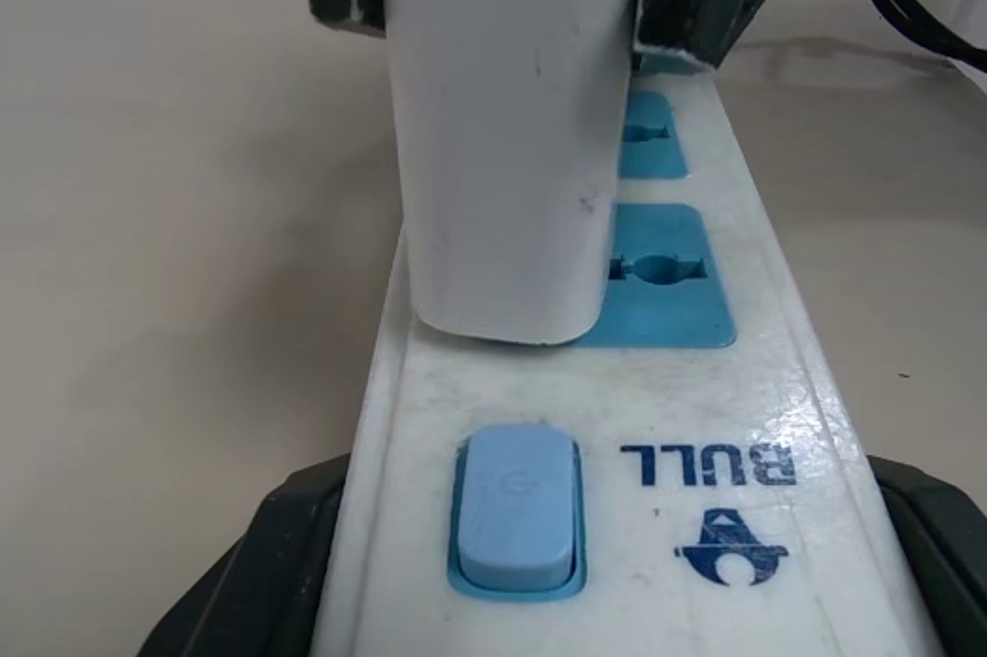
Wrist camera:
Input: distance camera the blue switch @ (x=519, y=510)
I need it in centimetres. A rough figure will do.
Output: 7
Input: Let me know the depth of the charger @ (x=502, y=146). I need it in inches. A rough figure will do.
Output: 3
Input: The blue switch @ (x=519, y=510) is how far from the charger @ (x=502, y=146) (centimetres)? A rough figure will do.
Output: 3
